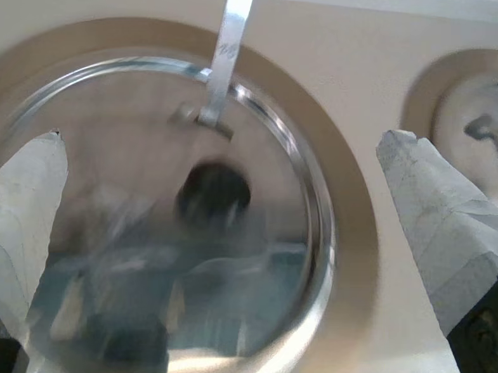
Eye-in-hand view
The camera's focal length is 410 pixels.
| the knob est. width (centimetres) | 4.6 |
